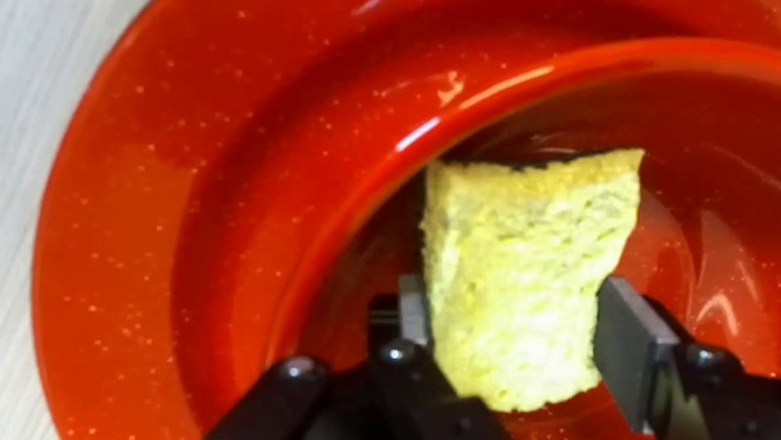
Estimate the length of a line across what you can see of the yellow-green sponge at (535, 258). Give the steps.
True span ≈ 6.3 cm
Edge pixels: (530, 165), (545, 405)
Apparent span = √((545 − 530)² + (405 − 165)²) = 240 px
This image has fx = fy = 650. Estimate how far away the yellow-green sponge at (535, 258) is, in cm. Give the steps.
Distance from the camera = focal length × true span / apparent span = 650 × 6.3 / 240 = 17.1 cm
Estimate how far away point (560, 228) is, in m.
0.15
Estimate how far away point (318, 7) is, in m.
0.15
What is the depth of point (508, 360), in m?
0.17
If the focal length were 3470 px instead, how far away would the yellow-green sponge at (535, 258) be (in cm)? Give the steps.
Distance from the camera = focal length × true span / apparent span = 3470 × 6.3 / 240 = 91.1 cm
